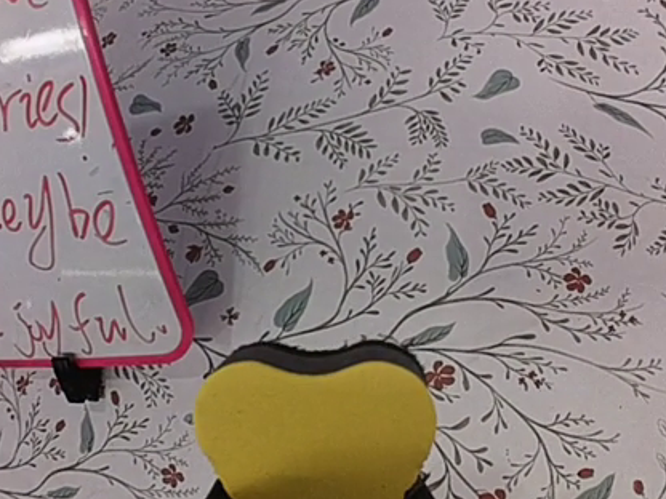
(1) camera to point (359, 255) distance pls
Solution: Close to 31.0 centimetres.
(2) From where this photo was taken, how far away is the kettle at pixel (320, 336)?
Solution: I don't see the kettle anywhere in the frame.
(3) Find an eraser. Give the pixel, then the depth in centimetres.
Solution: (314, 451), 8.1 centimetres
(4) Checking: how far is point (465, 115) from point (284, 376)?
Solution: About 27.8 centimetres, straight-line.
